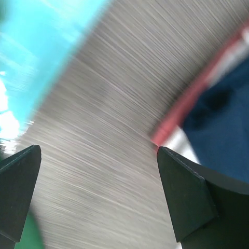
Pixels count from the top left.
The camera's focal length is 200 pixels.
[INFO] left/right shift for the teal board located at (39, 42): Left 0.06m.
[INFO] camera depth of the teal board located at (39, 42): 0.19m.
